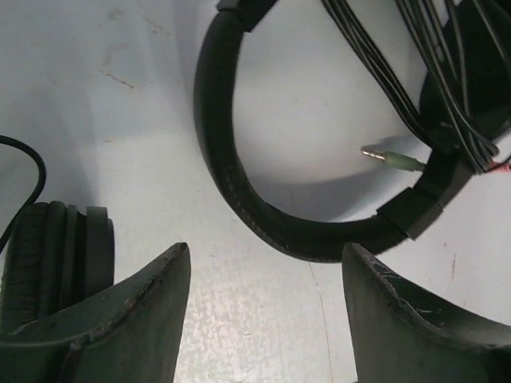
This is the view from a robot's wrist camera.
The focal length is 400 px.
1. left or right: which way does the padded headband @ (307,239) go to reach the ear cup @ (35,250)?
[A] right [B] left
B
2. Relative to where the ear cup @ (35,250) is, is the padded headband @ (307,239) farther from the lens or closer to it?
[A] farther [B] closer
A
